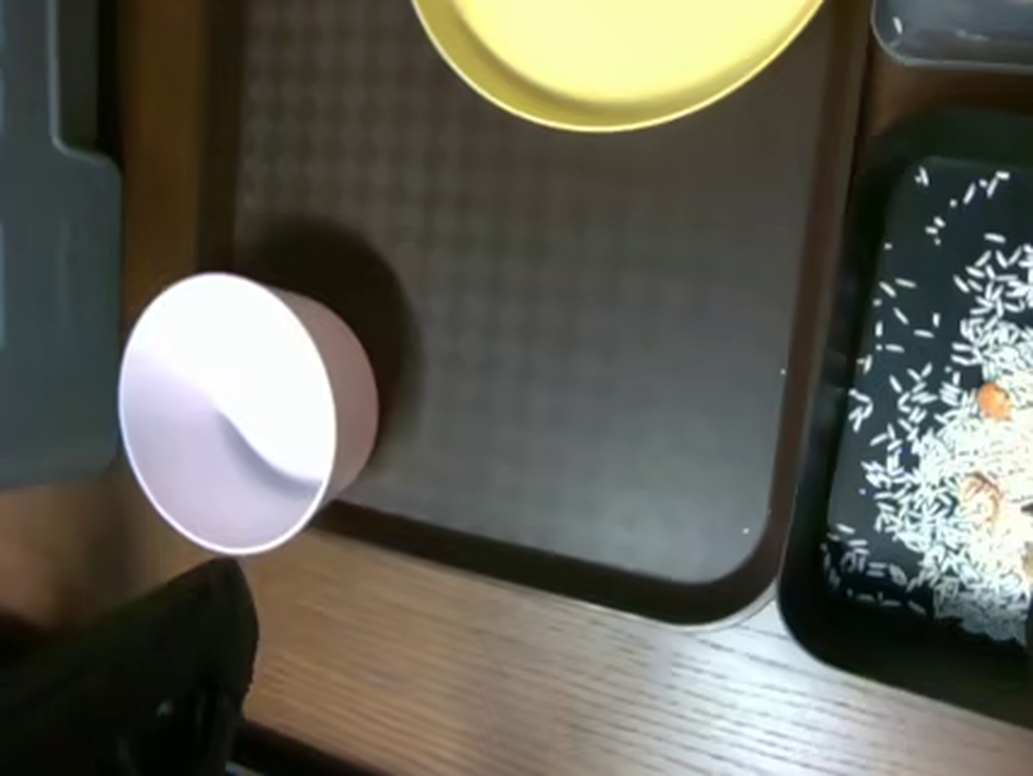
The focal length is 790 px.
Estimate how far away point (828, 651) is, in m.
0.284
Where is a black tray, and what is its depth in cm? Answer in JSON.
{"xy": [566, 275], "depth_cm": 32.4}
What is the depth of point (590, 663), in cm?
33.2
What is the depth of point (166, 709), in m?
0.080
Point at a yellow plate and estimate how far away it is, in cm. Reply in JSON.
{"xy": [609, 10], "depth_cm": 30.9}
